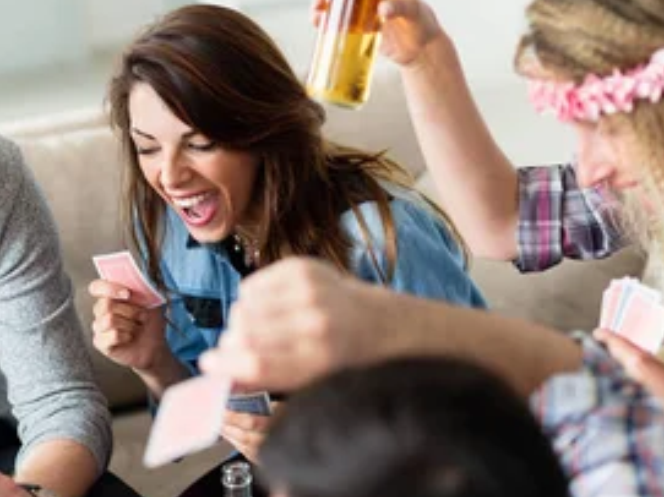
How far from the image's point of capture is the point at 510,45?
506cm

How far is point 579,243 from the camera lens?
2.43 metres

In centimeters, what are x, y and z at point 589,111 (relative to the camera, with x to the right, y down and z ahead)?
(28, -15, 196)

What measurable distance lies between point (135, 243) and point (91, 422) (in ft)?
1.16

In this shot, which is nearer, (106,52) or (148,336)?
(148,336)

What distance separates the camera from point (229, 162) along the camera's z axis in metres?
2.62

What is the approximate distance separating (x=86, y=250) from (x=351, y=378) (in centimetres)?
197

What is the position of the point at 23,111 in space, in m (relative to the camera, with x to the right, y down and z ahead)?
(-0.99, -0.44, 5.74)

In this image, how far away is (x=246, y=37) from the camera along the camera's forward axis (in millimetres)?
2654

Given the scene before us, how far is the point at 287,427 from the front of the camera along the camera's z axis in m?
1.26

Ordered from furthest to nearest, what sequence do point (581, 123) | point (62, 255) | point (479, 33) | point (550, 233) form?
point (479, 33), point (62, 255), point (550, 233), point (581, 123)

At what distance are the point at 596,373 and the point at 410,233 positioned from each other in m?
1.07

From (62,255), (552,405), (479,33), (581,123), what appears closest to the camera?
(552,405)

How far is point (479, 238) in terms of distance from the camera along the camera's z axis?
8.09 ft

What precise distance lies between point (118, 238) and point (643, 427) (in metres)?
1.84

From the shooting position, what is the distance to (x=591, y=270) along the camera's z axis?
129 inches

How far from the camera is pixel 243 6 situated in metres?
5.31

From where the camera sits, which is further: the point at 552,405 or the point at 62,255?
the point at 62,255

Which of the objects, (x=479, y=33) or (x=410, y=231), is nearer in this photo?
(x=410, y=231)

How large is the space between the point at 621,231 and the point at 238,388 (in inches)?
22.4

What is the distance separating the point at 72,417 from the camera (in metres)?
2.67

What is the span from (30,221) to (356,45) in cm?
76

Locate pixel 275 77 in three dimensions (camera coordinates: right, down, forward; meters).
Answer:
(-0.08, -0.25, 2.65)
